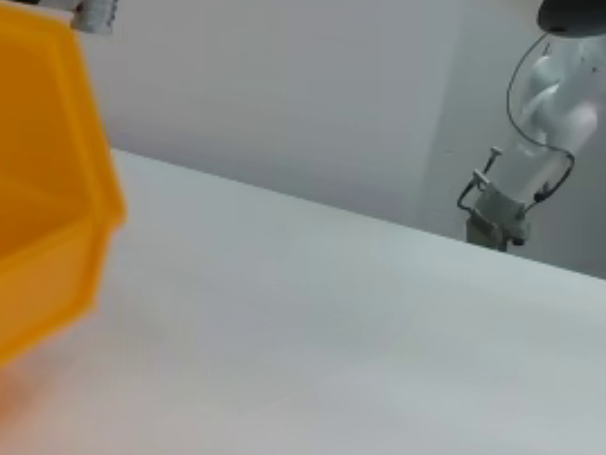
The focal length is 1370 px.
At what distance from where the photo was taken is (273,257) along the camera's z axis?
65.5 centimetres

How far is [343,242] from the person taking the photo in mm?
708

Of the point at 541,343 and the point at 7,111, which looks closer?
the point at 7,111

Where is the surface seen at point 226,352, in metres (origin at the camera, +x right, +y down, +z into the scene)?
(-0.030, 0.048, 0.535)

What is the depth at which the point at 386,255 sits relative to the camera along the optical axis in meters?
0.699

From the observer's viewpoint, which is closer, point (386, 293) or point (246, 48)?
point (386, 293)

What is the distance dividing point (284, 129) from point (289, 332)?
0.836ft

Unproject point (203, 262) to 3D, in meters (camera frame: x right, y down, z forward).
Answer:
(-0.045, 0.016, 0.629)

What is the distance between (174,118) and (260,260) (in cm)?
18.4

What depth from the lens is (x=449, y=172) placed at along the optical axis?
85.80 inches

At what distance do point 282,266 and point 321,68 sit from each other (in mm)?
185

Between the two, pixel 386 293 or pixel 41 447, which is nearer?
pixel 41 447

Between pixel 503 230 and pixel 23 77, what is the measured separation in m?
1.559

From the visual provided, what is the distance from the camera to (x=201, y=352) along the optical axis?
530 mm

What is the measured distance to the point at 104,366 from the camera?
1.633ft

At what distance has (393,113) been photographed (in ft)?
2.624

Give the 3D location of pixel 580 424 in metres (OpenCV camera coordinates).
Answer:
(0.107, 0.076, 0.553)

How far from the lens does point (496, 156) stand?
2.075 meters

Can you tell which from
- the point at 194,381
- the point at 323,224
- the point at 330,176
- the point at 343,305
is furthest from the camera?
the point at 330,176

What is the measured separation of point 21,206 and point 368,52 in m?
0.358

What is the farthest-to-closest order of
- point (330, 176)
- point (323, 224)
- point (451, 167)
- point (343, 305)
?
point (451, 167) → point (330, 176) → point (323, 224) → point (343, 305)

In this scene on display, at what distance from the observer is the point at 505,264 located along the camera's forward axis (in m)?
0.734

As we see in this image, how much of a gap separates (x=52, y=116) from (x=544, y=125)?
148.3 centimetres
